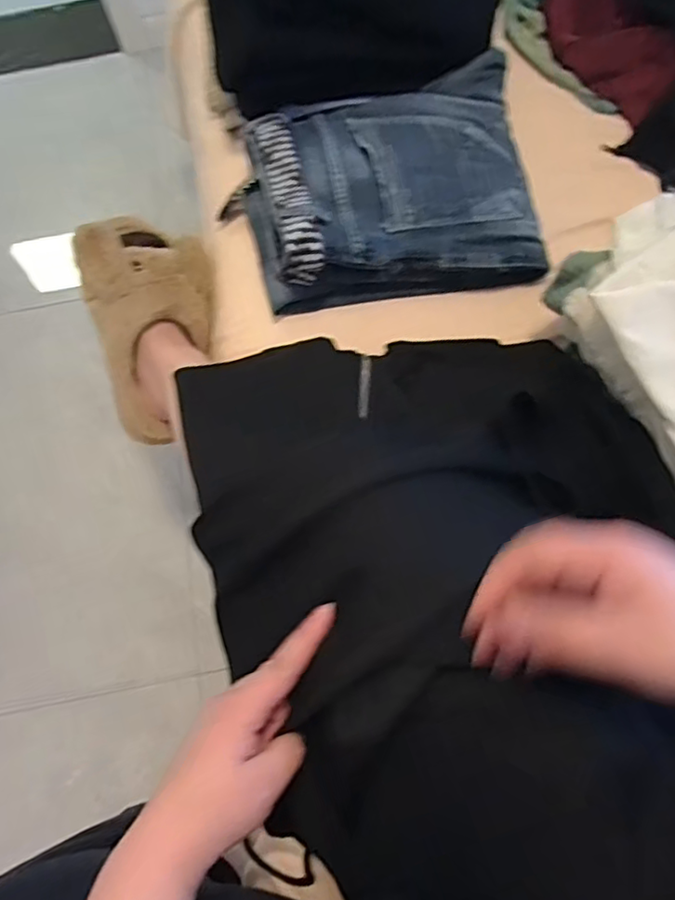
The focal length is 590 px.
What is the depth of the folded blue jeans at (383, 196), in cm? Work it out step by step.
Edges: (223, 217), (519, 155)
True size ≈ 34.4 cm
Apparent size = √((519 − 223)² + (217 − 155)²) = 302 px
Depth = focal length × true size / apparent size = 590 × 34.4 / 302 = 67.2 cm
